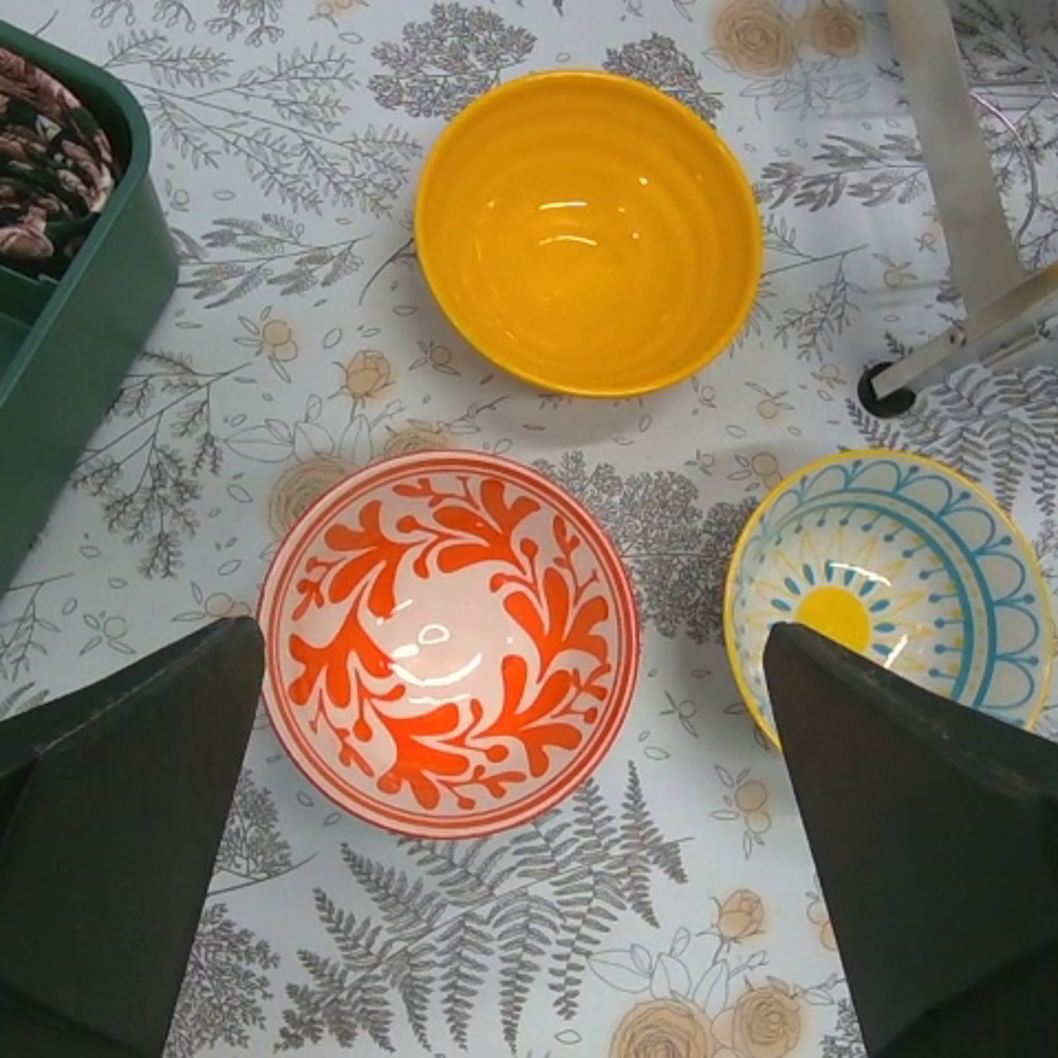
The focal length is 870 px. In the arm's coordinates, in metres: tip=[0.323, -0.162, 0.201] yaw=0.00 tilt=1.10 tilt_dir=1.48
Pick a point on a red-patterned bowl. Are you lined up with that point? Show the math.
Red-patterned bowl: at (446, 607)
Spot straight below the gripper: (440, 681)
Gap right in the picture ≈ 0.002 m
Gap up in the picture ≈ 0.026 m
Picture right, in the arm's axes = (cos(yaw), sin(yaw)) = (cos(0.00), sin(0.00)) = (1.000, 0.000)
Picture up, in the arm's axes = (-sin(yaw), cos(yaw)) = (0.000, 1.000)
Move = gap right * picture right + gap up * picture up = 0.002 * (1.000, 0.000) + 0.026 * (0.000, 1.000) = (0.002, 0.026) m
Goal = tip + move = (0.323, -0.162) + (0.002, 0.026) = (0.325, -0.136) m
Distance to move = sqrt(0.002^2 + 0.026^2) = 0.026 m
Lined up (within 0.02 m)? 0.026 >= 0.02, so no
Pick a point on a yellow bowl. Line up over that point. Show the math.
Yellow bowl: at (589, 232)
Spot straight below the gripper: (440, 681)
Gap right in the picture ≈ 0.056 m
Gap up in the picture ≈ 0.177 m
Picture right, in the arm's axes = (cos(yaw), sin(yaw)) = (cos(0.00), sin(0.00)) = (1.000, 0.000)
Picture up, in the arm's axes = (-sin(yaw), cos(yaw)) = (0.000, 1.000)
Move = gap right * picture right + gap up * picture up = 0.056 * (1.000, 0.000) + 0.177 * (0.000, 1.000) = (0.056, 0.177) m
Goal = tip + move = (0.323, -0.162) + (0.056, 0.177) = (0.379, 0.015) m
Distance to move = sqrt(0.056^2 + 0.177^2) = 0.186 m
Lined up to begin with (within 0.02 m)? 0.186 >= 0.02, so no
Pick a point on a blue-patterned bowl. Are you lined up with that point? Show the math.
Blue-patterned bowl: at (878, 549)
Spot straight below the gripper: (440, 681)
Gap right in the picture ≈ 0.170 m
Gap up in the picture ≈ 0.052 m
Picture right, in the arm's axes = (cos(yaw), sin(yaw)) = (cos(0.00), sin(0.00)) = (1.000, 0.000)
Picture up, in the arm's axes = (-sin(yaw), cos(yaw)) = (0.000, 1.000)
Move = gap right * picture right + gap up * picture up = 0.170 * (1.000, 0.000) + 0.052 * (0.000, 1.000) = (0.170, 0.052) m
Goal = tip + move = (0.323, -0.162) + (0.170, 0.052) = (0.493, -0.110) m
Distance to move = sqrt(0.170^2 + 0.052^2) = 0.178 m
Lined up (within 0.02 m)? 0.178 >= 0.02, so no
